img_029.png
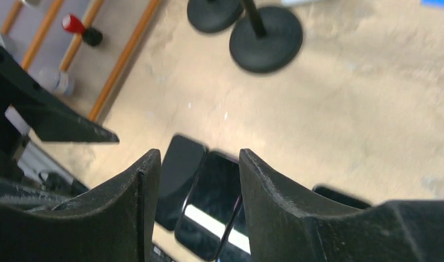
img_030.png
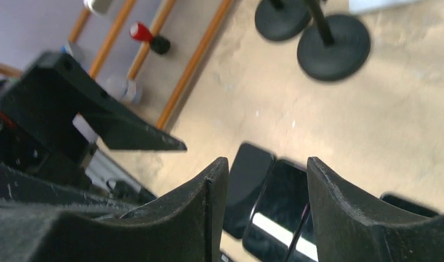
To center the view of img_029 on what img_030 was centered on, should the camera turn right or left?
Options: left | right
left
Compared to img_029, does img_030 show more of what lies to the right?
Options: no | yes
no
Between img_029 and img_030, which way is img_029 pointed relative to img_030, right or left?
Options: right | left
right
